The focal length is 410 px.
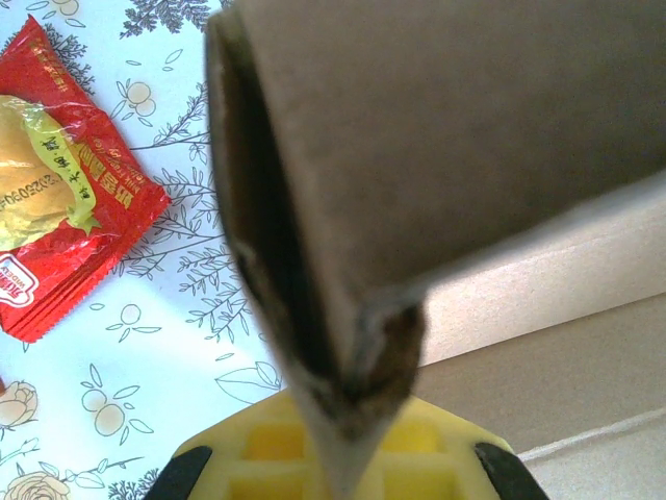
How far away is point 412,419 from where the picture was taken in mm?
72

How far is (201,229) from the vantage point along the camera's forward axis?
6.59 inches

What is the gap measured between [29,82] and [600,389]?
254 mm

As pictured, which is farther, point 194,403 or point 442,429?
point 194,403

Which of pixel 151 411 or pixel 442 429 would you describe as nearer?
pixel 442 429

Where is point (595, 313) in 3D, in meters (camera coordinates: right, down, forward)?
(0.103, 0.025, 0.160)

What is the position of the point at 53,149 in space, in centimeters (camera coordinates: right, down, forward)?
(-11.5, -4.1, 16.3)

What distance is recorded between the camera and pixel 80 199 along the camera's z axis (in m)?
0.161

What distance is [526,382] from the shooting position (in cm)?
15.4

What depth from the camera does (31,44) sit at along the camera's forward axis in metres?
0.164

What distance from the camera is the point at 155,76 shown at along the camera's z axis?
175 millimetres

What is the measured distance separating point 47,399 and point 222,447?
143 mm

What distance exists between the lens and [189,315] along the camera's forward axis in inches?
6.46

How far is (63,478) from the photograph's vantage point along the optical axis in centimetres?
15.9

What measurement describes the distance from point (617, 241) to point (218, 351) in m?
0.163

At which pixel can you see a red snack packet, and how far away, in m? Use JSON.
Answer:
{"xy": [57, 188], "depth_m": 0.160}

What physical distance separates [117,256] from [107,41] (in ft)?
0.323
